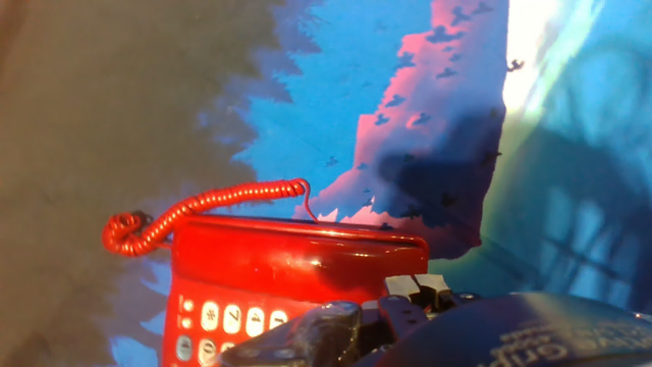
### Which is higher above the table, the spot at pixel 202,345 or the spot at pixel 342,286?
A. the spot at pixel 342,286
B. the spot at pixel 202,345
A

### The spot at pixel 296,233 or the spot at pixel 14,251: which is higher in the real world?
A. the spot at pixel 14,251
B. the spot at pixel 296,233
B

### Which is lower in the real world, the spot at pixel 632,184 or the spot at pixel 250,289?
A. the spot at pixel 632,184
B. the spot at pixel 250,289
A

